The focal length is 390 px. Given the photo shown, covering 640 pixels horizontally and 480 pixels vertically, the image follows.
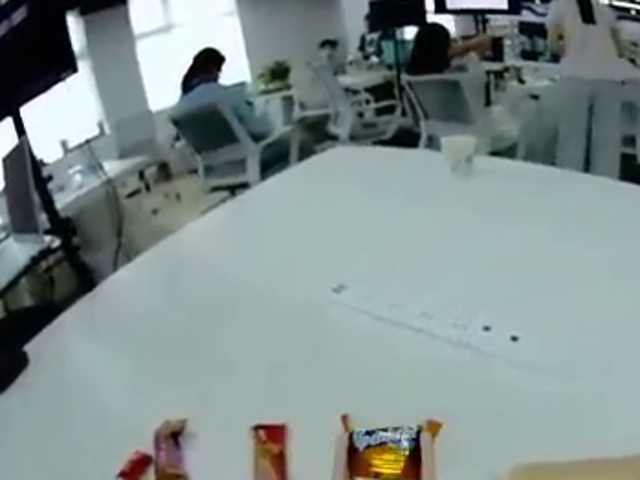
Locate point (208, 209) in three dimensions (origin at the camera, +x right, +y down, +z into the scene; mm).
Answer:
(-921, -268, 3117)

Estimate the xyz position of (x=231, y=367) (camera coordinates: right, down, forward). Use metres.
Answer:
(-0.102, 0.139, 0.413)

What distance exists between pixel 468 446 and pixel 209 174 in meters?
2.139

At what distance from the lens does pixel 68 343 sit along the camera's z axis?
1.780ft

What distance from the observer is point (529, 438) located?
0.830 ft

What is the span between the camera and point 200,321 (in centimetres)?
50.5

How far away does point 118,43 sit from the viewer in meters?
3.868

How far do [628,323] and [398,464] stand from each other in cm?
38.5

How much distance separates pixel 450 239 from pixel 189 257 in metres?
0.458

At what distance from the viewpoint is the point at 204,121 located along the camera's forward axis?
74.31 inches

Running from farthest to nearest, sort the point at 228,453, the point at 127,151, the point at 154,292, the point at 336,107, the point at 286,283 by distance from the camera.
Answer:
the point at 127,151 → the point at 336,107 → the point at 154,292 → the point at 286,283 → the point at 228,453

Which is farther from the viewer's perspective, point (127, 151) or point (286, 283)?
point (127, 151)

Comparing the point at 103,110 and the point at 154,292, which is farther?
the point at 103,110

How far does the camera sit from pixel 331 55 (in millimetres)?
5050

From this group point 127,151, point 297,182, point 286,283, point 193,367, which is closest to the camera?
point 193,367

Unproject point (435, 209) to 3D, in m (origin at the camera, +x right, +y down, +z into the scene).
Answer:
(0.198, -0.056, 0.654)

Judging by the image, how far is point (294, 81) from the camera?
11.063 feet

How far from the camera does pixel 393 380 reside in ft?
1.142

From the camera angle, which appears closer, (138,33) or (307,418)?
(307,418)

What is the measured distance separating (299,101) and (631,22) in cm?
484.6

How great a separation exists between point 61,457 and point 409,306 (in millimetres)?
465

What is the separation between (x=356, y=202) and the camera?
74.8 cm

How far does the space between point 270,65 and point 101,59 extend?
2.123 metres
